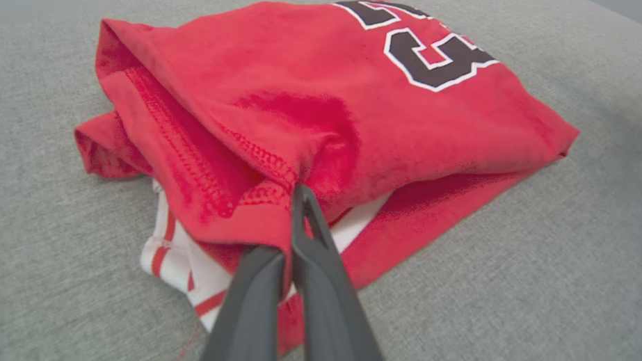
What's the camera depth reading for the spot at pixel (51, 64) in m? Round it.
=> 0.19 meters
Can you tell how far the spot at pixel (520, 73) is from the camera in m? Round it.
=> 0.26 meters
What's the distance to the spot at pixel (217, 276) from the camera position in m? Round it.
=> 0.11 meters
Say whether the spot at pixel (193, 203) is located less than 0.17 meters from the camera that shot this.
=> yes
